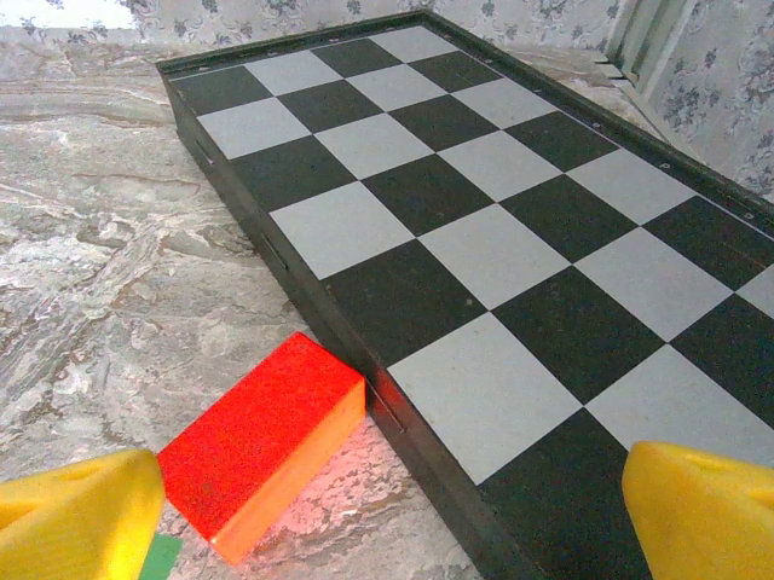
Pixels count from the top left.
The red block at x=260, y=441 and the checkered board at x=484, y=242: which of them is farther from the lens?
The checkered board.
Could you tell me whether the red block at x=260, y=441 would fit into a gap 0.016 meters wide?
No.
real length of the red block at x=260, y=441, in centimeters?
5.9 centimeters.
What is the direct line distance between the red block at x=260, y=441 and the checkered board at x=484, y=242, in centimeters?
10.2 centimeters.
